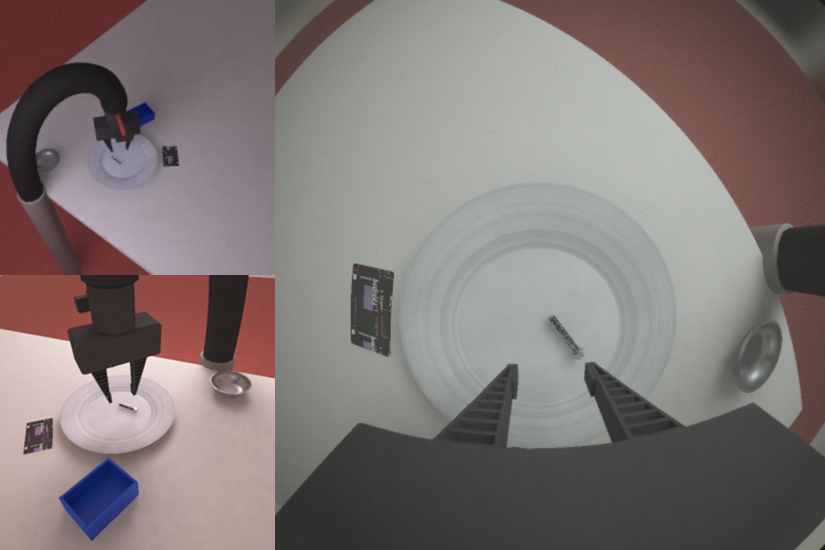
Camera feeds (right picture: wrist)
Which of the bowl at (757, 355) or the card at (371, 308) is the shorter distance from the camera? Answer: card
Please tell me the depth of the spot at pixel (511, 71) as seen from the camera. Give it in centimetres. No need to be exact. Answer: 19
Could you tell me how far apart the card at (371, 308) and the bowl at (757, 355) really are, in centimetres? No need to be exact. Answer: 44
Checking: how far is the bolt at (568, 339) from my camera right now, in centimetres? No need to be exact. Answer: 19
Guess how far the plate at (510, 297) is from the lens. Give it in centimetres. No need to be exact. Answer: 19
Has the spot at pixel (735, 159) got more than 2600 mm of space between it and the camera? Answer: No
